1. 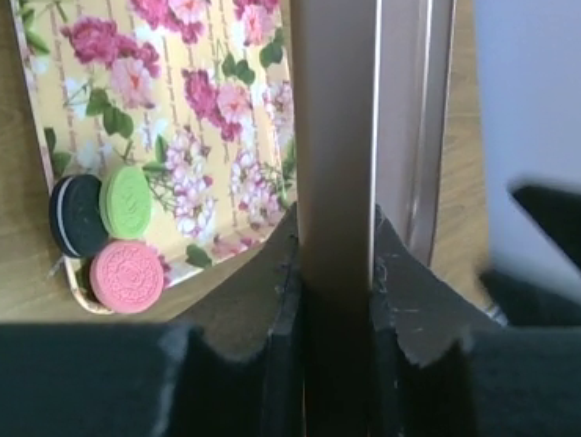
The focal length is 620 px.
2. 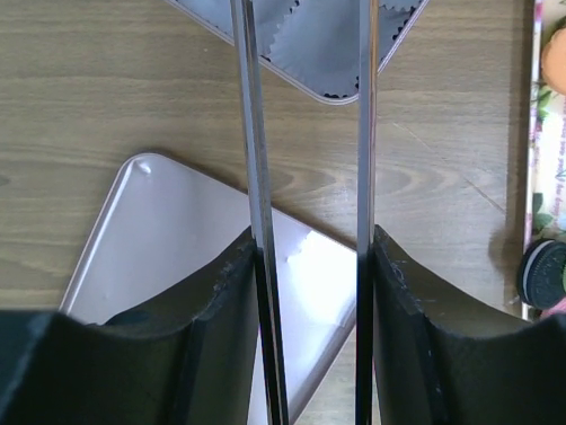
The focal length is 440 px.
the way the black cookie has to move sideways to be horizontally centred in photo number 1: right.
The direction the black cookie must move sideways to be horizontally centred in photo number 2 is left.
